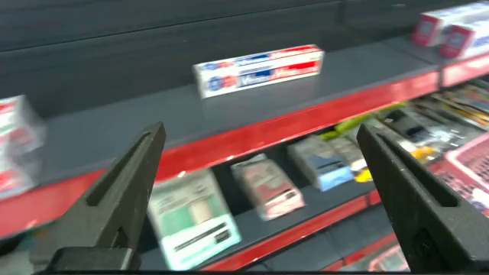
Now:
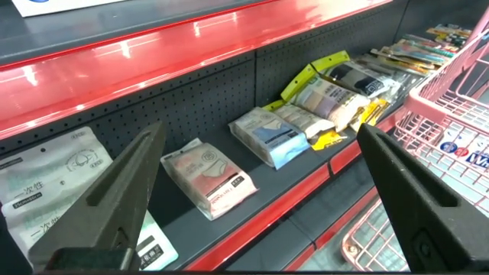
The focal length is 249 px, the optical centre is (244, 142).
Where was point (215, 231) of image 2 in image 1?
[267, 229]
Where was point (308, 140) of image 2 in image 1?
[353, 172]
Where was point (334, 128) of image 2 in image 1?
hidden
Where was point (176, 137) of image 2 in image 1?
hidden
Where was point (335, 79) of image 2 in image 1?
[389, 122]
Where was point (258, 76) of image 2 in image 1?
hidden
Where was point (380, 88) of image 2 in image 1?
[429, 138]
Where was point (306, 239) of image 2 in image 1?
[336, 254]
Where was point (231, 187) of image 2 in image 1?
[285, 199]
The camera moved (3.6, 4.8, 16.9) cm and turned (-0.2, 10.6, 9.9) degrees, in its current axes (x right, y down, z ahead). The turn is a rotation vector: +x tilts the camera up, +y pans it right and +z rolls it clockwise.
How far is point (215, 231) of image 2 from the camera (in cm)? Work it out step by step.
Match in image 1: (267, 229)
Lens distortion: small
Without the rotation = (267, 229) rotated by (0.2, -10.6, -9.9) degrees = (236, 226)
Shift in x = 236 - 215 = 21 px
Pixels from centre = 236 - 244 = -8 px
Depth = (focal length × move right - pixels from centre × move ahead) / shift = (249 × 3.6 - (-8) × 16.9) / 21 = (896.4 - (-135.2)) / 21 = 1031.6 / 21 = 49.1 cm
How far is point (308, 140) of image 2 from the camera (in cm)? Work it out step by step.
Match in image 1: (353, 172)
Lens distortion: small
Without the rotation = (353, 172) rotated by (0.2, -10.6, -9.9) degrees = (305, 155)
Shift in y = 155 - 140 = 15 px
Pixels from centre = 155 - 142 = 13 px
Depth = (focal length × move down - pixels from centre × move ahead) / shift = (249 × 4.8 - 13 × 16.9) / 15 = (1195.2 - 219.7) / 15 = 975.5 / 15 = 65.0 cm
